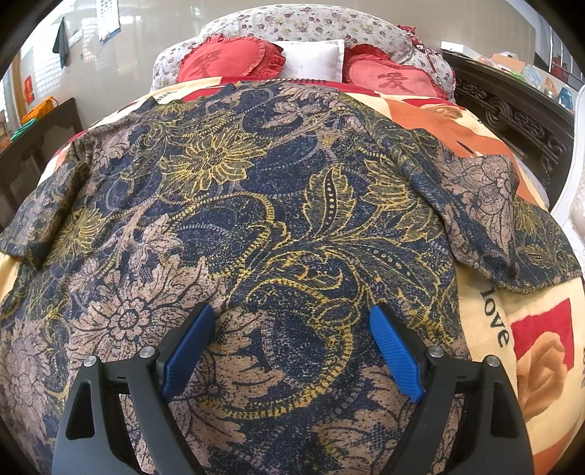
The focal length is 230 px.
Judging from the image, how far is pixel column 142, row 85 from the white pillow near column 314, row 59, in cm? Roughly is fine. 104 centimeters.
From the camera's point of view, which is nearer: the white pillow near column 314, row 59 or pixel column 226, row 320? Pixel column 226, row 320.
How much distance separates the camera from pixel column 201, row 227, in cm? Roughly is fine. 14 centimeters.
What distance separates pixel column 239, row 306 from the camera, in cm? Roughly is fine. 11 centimeters.
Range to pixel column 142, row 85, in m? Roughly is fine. 0.83 meters.
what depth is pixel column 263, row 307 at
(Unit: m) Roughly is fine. 0.11 meters.
